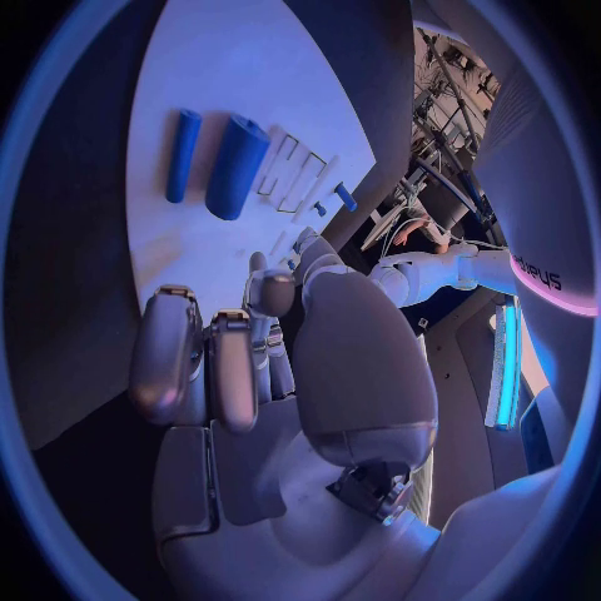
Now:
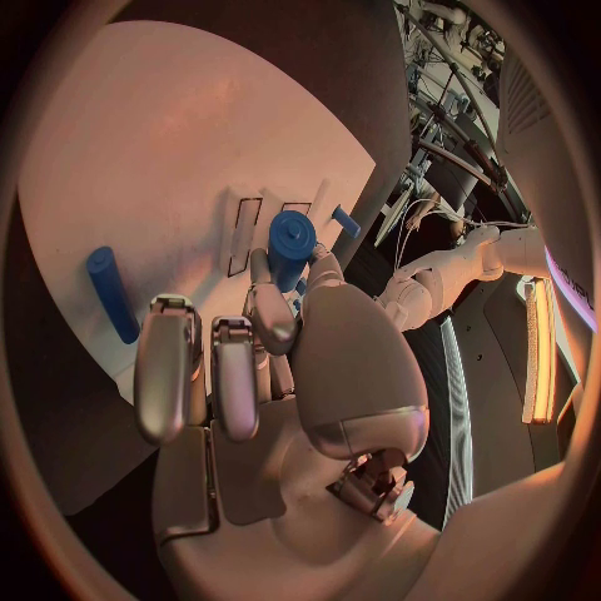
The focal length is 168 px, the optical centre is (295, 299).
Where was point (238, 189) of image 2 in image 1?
[285, 128]
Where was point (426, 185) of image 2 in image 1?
[418, 205]
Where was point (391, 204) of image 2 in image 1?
[382, 214]
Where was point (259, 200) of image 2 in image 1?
[296, 142]
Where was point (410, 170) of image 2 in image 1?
[405, 187]
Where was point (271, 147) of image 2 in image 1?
[310, 111]
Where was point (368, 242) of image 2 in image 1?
[356, 244]
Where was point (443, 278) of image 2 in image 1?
[421, 274]
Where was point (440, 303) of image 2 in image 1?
[415, 294]
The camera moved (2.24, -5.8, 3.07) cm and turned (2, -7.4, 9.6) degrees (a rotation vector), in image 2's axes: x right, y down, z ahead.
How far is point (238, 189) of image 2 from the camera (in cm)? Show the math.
Same point in image 1: (285, 128)
Lens distortion: too large to triangulate
Depth by eye ≈ 9.3 cm
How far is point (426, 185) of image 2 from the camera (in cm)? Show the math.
Same point in image 1: (418, 205)
Lens distortion: too large to triangulate
Depth by eye ≈ 98.6 cm
